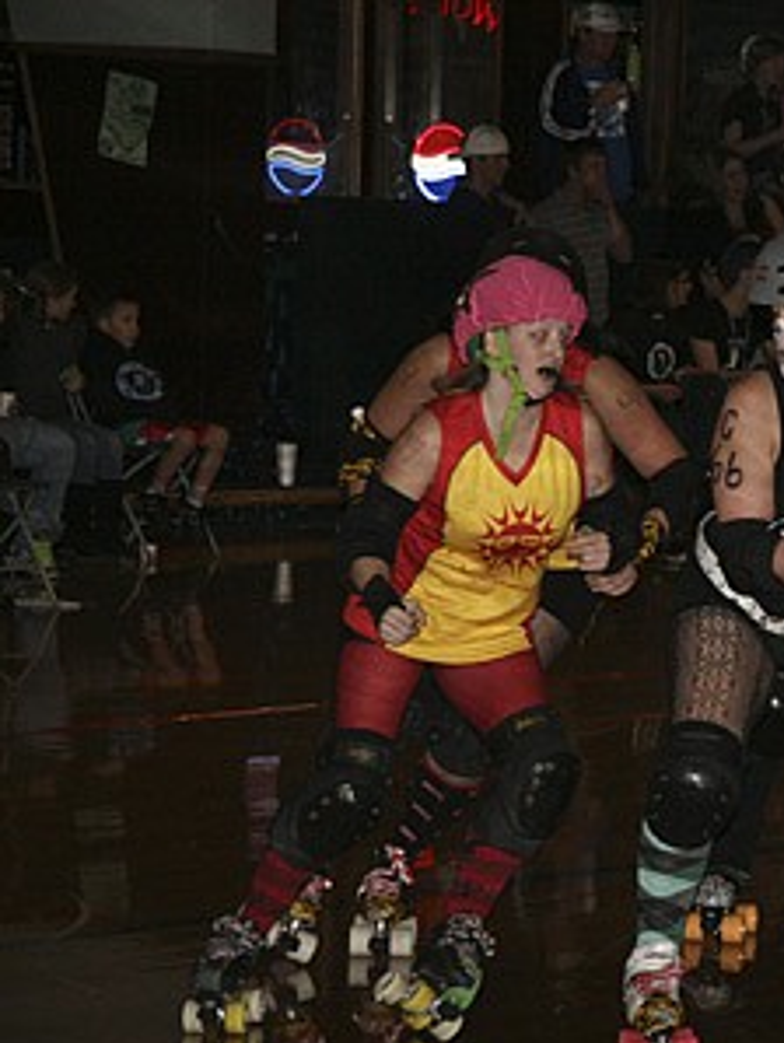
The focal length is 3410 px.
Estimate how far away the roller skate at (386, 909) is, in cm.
705.1
